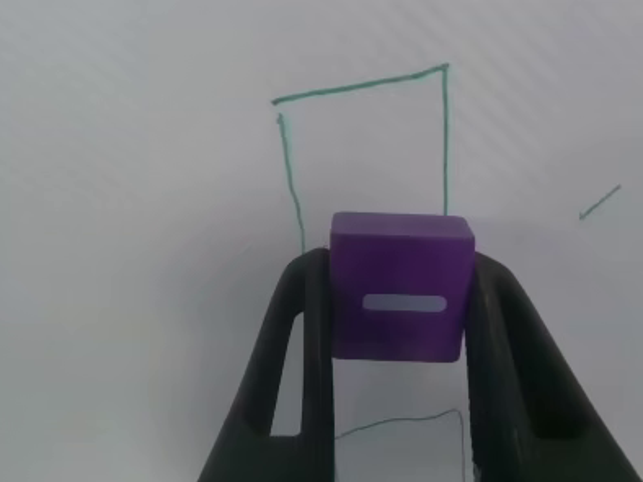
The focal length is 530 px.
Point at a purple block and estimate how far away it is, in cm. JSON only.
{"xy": [399, 254], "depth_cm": 10.9}
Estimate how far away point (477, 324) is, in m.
0.105
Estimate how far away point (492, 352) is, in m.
0.092
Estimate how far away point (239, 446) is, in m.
0.077
